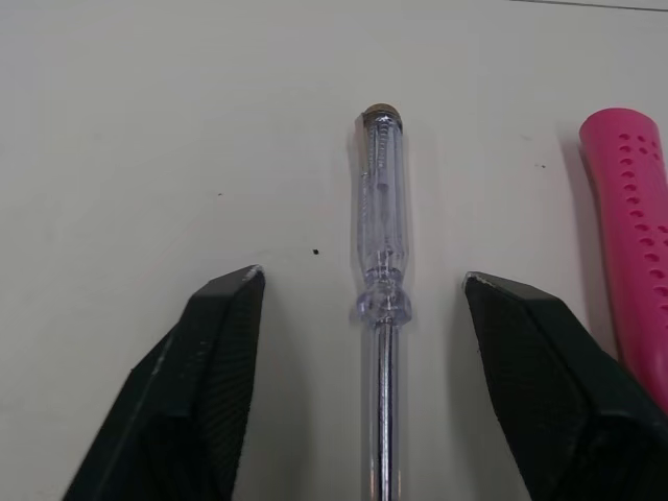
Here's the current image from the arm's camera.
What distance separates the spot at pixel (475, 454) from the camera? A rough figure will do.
9 centimeters from the camera.
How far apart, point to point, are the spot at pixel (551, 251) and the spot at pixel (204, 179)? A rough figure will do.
I get 10 centimeters.
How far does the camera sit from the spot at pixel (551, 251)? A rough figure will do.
About 11 centimeters.
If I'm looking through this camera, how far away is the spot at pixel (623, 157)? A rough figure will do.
The depth is 11 centimeters.
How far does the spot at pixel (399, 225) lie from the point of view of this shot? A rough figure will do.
Somewhere near 11 centimeters.
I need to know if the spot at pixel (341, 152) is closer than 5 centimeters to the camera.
no
